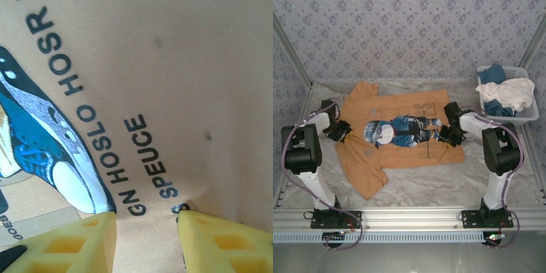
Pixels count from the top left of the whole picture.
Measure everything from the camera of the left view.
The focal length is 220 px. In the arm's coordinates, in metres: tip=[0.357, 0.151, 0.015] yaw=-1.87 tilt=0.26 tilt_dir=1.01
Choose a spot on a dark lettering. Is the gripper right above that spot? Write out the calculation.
Dark lettering: pixel (152, 156)
Spot straight below the gripper: (149, 220)
Offset right in the image: about 0.002 m
Offset up in the image: about 0.031 m
Image right, in the arm's axes = (cos(yaw), sin(yaw)) = (cos(-1.87), sin(-1.87)) = (-0.295, -0.956)
Image up, in the arm's axes = (-sin(yaw), cos(yaw)) = (0.956, -0.295)
Move = offset right * image right + offset up * image up = 0.002 * (-0.295, -0.956) + 0.031 * (0.956, -0.295) = (0.029, -0.011) m
New position = tip + move = (0.357, 0.151) + (0.029, -0.011) = (0.386, 0.140) m
Distance to move = sqrt(0.029^2 + (-0.011)^2) = 0.031 m
Lined up (within 0.02 m)? 0.031 >= 0.02, so no
